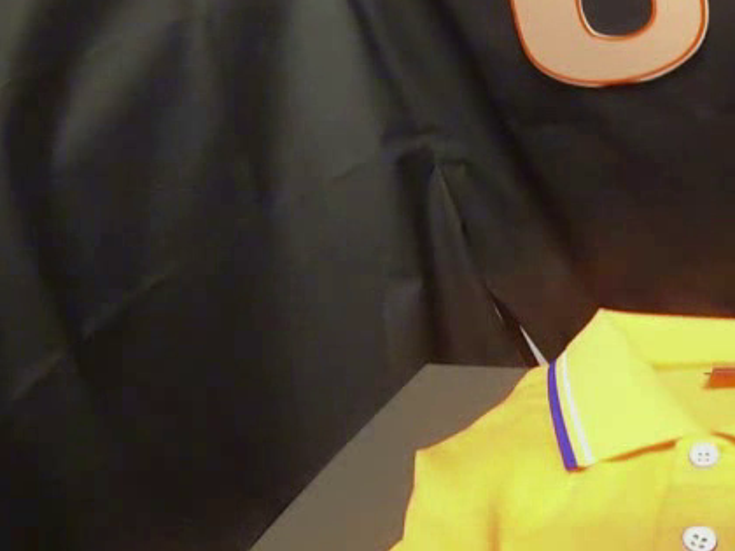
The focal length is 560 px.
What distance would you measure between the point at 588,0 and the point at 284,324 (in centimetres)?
62.4

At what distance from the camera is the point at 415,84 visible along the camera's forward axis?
852mm

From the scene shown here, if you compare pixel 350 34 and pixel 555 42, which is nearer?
pixel 555 42

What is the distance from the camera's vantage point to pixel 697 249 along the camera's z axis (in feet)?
2.313

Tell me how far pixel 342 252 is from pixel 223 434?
32.6 cm

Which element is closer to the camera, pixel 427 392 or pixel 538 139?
pixel 427 392

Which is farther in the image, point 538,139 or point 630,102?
point 538,139

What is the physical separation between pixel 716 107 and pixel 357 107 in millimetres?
507

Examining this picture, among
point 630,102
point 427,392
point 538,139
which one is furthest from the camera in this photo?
point 538,139

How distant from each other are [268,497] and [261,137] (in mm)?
542

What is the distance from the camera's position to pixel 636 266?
79.6 cm

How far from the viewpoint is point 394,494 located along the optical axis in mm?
261

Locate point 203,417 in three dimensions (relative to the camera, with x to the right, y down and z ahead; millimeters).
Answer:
(-230, 184, 689)

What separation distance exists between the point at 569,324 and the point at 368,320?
1.203ft

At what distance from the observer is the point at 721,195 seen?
2.095 feet

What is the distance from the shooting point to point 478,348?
3.030ft

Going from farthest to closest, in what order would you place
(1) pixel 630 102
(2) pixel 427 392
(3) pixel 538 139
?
(3) pixel 538 139 → (1) pixel 630 102 → (2) pixel 427 392

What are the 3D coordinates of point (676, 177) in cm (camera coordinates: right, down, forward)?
(40.3, -16.5, 67.5)

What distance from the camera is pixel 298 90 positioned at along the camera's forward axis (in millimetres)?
776

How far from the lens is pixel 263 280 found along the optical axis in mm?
754

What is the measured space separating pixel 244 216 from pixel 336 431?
1.199 ft

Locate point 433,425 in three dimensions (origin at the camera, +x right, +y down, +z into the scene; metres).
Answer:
(0.034, 0.095, 0.307)

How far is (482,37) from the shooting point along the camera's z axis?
77.5cm
